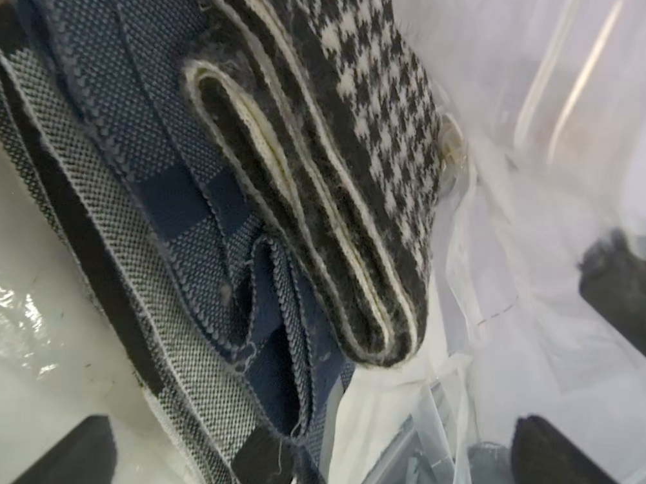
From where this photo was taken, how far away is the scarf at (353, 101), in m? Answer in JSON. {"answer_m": 0.197}
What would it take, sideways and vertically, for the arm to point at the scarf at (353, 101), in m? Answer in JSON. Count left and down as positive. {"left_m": -0.014, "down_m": -0.034}
